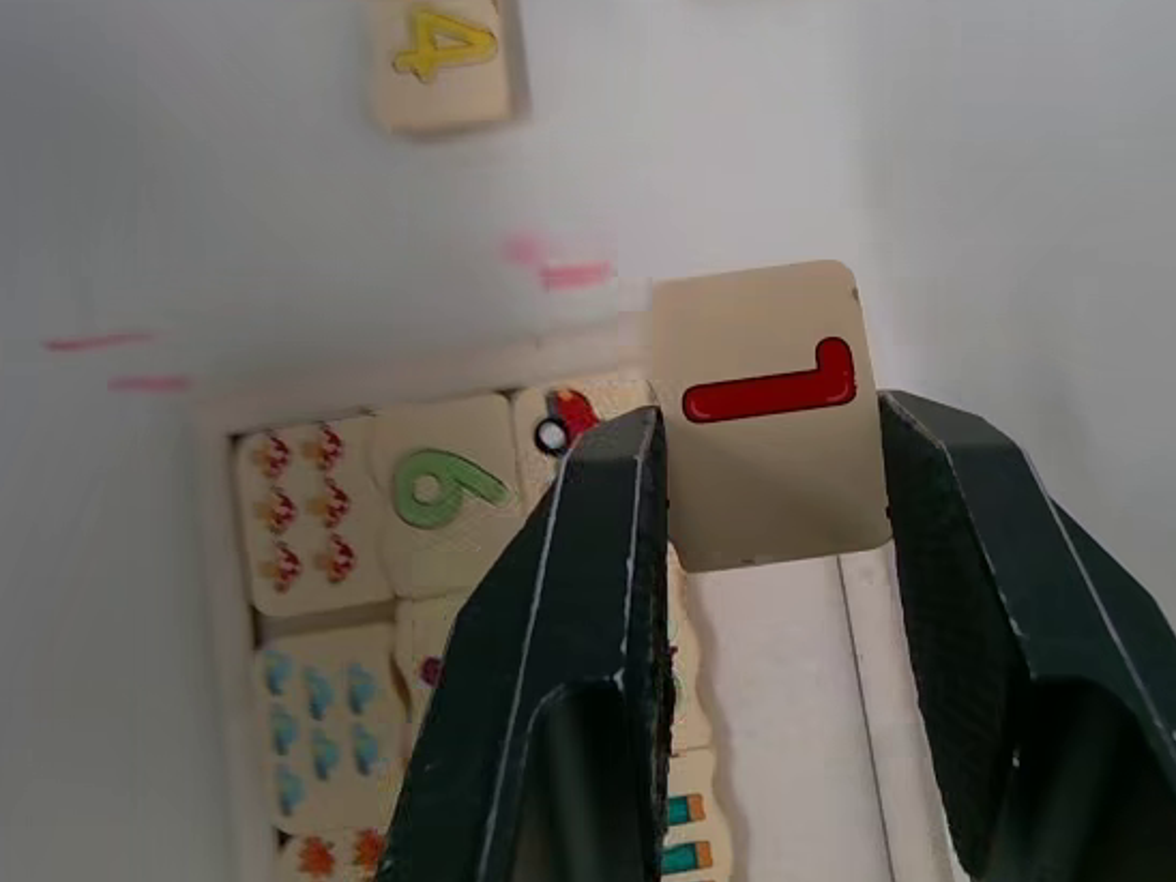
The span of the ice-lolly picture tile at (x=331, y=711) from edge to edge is 1.1 in.
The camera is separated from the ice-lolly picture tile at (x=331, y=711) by 6.1 in.
